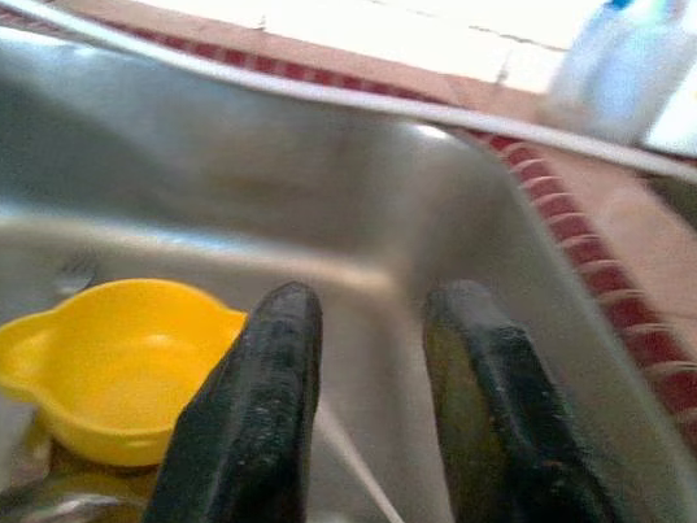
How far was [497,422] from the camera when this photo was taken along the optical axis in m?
0.063

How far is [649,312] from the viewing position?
8.70 inches

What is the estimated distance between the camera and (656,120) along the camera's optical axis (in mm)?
365

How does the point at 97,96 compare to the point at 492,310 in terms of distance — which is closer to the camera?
the point at 492,310

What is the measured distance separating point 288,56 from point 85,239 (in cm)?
19.4

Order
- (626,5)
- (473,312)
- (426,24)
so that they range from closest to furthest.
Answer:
(473,312), (626,5), (426,24)

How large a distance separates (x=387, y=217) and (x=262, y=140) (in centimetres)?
10.3

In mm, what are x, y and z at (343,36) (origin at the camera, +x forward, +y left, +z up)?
(403, 4, 173)

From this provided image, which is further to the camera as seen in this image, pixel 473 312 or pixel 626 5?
pixel 626 5

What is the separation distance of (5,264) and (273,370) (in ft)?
1.126

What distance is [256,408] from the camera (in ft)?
0.201

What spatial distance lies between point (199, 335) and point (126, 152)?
14.3cm

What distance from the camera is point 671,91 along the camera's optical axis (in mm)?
352

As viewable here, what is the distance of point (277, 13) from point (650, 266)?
1.005 feet

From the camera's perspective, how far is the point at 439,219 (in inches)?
14.10

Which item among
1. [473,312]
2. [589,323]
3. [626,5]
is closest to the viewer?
[473,312]

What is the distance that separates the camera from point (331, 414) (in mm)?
311

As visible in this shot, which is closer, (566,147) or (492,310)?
(492,310)

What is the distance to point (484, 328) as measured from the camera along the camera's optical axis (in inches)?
2.98

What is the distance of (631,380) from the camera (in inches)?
8.02

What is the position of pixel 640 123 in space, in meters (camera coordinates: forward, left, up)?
(0.353, -0.194, 0.091)

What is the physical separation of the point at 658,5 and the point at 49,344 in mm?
391

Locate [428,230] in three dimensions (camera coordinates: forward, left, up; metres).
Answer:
(0.365, -0.056, 0.021)
